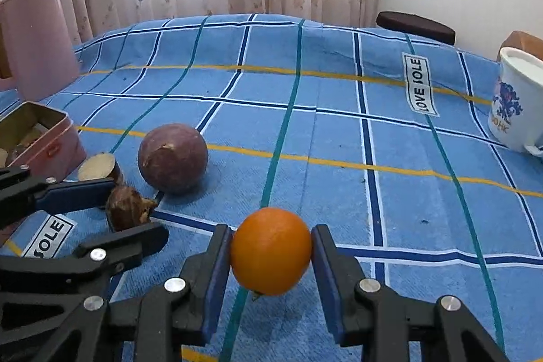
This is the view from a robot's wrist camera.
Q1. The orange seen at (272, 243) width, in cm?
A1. 3.4cm.

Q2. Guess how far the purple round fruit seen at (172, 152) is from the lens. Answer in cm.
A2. 16.8cm.

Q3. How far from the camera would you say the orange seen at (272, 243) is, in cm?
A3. 10.7cm.

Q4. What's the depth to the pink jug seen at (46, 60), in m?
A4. 0.344m.

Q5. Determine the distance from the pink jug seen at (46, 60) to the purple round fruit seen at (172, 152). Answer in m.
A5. 0.409m.

